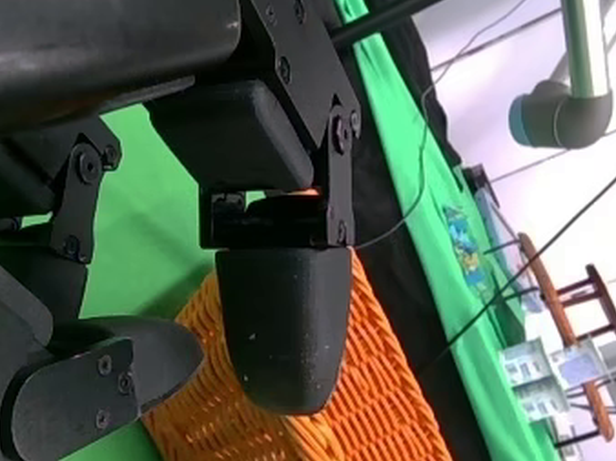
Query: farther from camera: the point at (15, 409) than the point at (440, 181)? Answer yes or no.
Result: No.
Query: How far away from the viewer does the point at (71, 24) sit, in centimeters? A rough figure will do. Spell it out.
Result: Six centimetres.
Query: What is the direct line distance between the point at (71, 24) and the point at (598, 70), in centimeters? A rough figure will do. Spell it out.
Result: One hundred forty-five centimetres.
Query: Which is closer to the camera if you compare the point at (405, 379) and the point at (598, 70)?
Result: The point at (405, 379).
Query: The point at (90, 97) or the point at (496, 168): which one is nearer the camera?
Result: The point at (90, 97).
